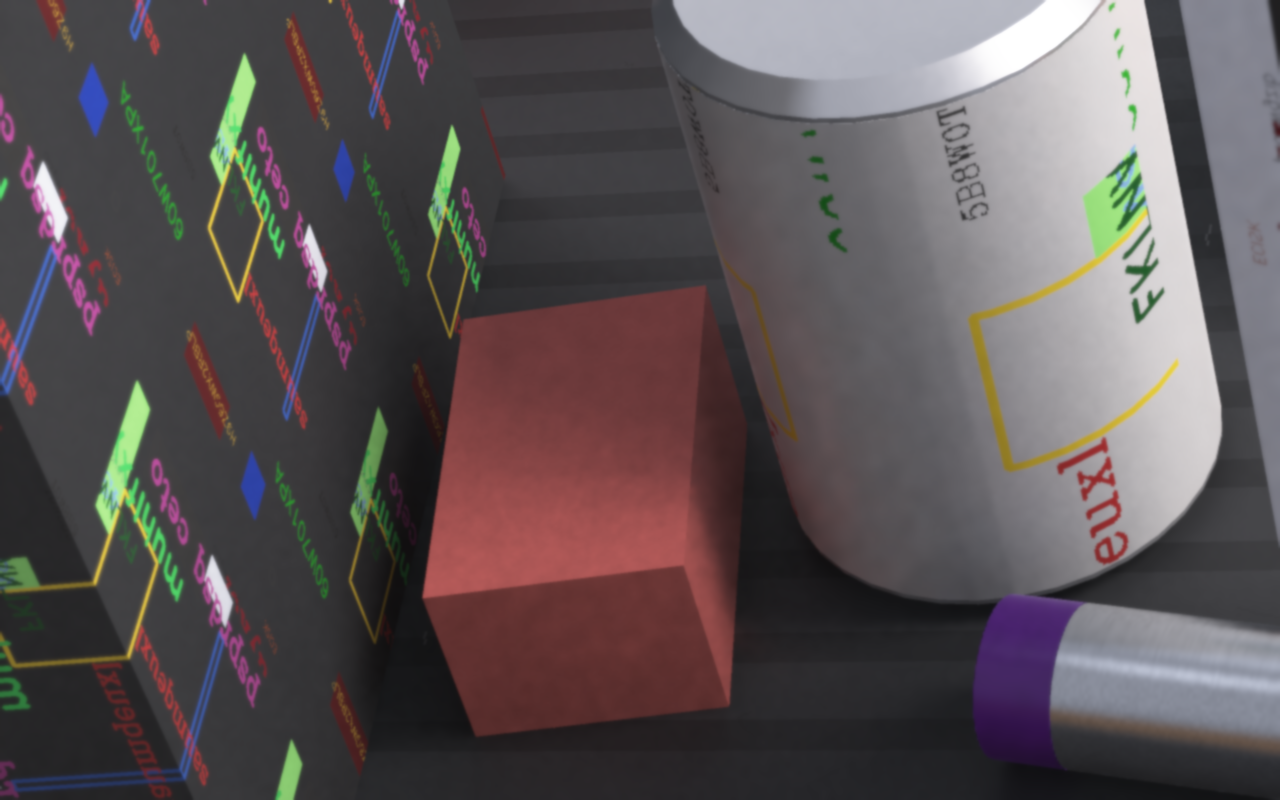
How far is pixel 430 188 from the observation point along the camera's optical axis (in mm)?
717

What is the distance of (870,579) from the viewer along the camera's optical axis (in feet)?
2.133

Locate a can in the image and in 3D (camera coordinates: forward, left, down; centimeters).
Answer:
(955, 278), at (59.7, -4.8, -1.8)

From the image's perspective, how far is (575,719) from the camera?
0.649 m

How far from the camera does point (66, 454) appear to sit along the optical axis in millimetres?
545

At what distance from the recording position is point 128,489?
565 millimetres

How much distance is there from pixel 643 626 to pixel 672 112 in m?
0.163

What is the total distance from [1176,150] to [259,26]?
0.598ft

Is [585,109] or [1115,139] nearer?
[1115,139]

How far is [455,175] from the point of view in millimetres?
732

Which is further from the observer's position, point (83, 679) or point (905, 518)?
point (905, 518)

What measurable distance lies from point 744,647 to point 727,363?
56 millimetres

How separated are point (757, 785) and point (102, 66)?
158mm

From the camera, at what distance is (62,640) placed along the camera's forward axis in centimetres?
55.9

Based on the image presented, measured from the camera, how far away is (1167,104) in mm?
734

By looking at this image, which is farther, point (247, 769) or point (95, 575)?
point (247, 769)

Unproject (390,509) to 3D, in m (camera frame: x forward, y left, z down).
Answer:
(0.679, 0.043, 0.019)

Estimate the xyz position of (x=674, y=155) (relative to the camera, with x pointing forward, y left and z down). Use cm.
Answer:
(75.8, -0.7, -4.7)
